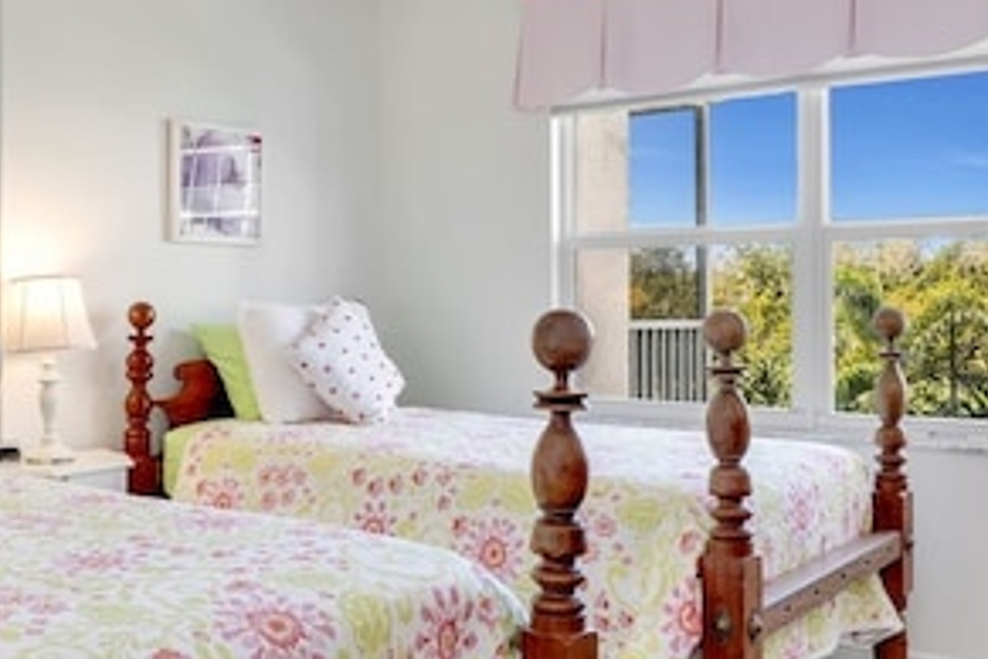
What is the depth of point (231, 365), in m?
3.955
